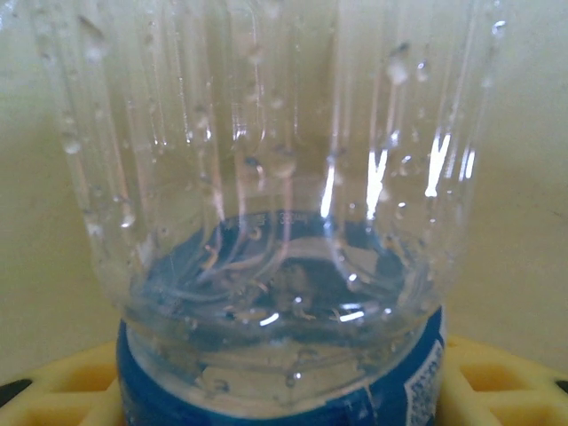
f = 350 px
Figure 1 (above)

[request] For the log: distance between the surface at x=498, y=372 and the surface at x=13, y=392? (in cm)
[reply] 9.0
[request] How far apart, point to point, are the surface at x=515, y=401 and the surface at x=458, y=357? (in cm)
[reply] 1.5
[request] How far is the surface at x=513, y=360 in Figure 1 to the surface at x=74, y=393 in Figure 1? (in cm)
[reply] 8.3
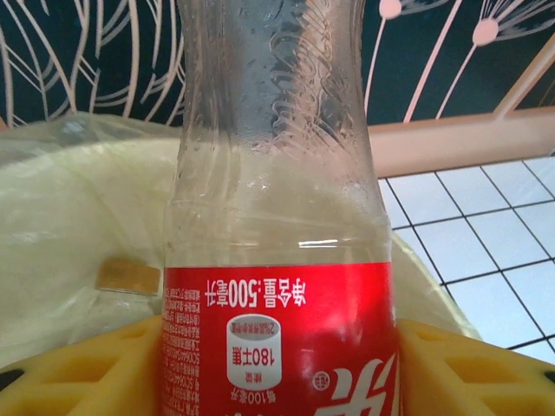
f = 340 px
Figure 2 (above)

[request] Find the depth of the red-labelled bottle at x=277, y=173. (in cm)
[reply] 7.1
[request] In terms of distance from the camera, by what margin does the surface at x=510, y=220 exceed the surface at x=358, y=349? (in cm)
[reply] 50.3
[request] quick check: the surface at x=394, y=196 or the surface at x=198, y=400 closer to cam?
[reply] surface at x=198, y=400
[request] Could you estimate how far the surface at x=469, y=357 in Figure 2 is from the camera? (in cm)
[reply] 7.0
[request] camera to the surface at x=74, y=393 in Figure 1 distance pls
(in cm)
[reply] 6.0
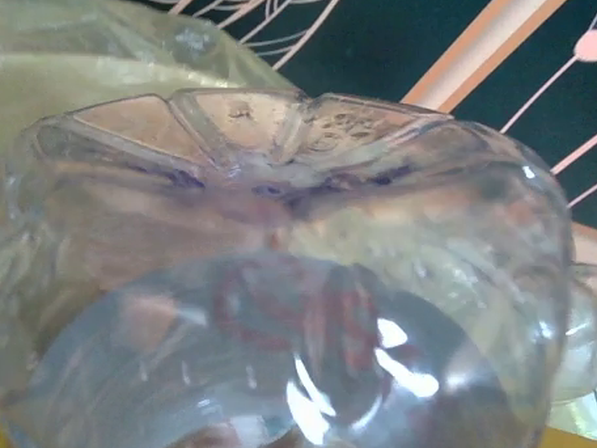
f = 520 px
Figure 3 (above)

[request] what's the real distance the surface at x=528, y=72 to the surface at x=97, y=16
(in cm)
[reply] 34.5
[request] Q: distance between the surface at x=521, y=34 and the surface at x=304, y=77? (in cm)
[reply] 15.4
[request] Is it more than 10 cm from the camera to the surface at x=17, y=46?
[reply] yes
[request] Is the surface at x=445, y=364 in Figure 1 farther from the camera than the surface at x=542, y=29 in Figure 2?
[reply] no
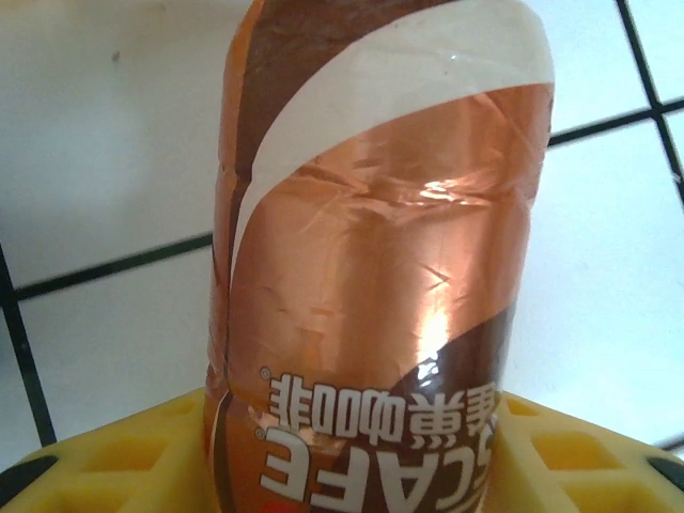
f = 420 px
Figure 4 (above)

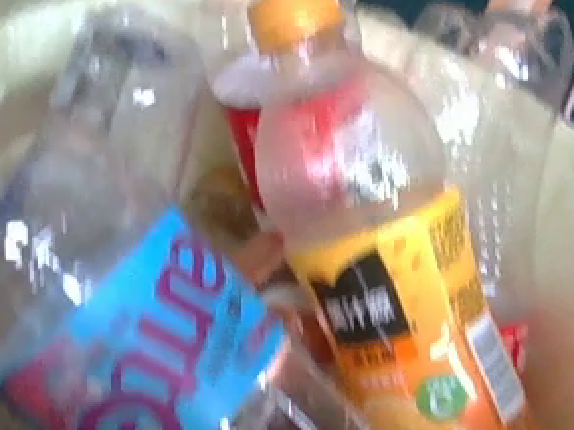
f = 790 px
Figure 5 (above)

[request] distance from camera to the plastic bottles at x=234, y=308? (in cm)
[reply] 20.7
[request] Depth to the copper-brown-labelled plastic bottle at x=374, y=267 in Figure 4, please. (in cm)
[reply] 6.1
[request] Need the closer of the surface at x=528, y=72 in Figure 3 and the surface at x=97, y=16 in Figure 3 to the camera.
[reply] surface at x=97, y=16 in Figure 3
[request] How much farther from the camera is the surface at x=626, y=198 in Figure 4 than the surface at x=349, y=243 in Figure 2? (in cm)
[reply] 6.1
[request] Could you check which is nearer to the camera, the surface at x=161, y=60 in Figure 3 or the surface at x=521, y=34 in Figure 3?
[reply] surface at x=161, y=60 in Figure 3
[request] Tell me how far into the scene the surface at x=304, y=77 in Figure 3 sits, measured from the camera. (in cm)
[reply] 40.5
